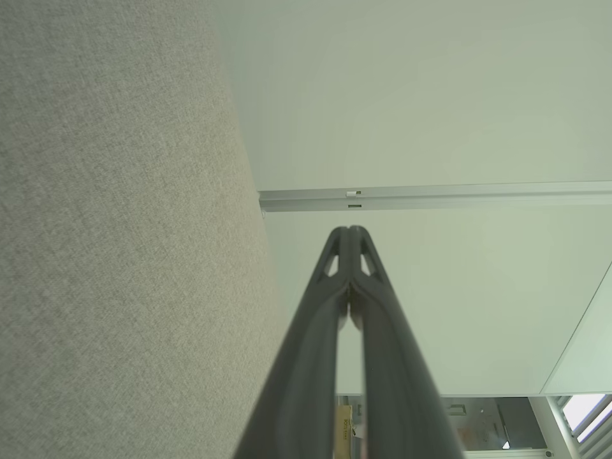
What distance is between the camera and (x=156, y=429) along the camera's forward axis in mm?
219

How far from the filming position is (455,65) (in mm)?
566

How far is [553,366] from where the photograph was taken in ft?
3.523

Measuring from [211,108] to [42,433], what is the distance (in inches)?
10.28

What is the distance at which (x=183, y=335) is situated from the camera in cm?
24.9

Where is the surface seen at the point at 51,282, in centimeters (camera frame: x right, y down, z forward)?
(-11.7, 2.4, 15.3)

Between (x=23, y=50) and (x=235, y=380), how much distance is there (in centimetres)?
31.1

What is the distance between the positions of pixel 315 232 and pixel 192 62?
627mm

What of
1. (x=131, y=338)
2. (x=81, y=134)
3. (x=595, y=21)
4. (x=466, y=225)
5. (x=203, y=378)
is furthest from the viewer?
(x=466, y=225)

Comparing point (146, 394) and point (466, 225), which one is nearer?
point (146, 394)

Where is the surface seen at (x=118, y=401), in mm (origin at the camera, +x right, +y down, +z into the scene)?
(-108, 100, 190)

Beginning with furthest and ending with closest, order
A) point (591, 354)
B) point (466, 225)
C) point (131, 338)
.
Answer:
point (591, 354) → point (466, 225) → point (131, 338)

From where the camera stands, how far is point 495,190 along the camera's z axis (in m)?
0.696

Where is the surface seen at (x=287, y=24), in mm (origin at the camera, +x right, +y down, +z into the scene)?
(-35, -392, 579)

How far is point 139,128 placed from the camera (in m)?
0.205

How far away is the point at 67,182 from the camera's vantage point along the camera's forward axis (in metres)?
0.159

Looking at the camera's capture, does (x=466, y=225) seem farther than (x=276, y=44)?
Yes

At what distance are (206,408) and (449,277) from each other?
796 millimetres

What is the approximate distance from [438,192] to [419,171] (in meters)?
0.079

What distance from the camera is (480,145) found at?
2.119 feet

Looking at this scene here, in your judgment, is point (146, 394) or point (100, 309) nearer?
point (100, 309)

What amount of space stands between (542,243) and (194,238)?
89.9 cm

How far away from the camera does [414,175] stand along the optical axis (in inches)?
28.05
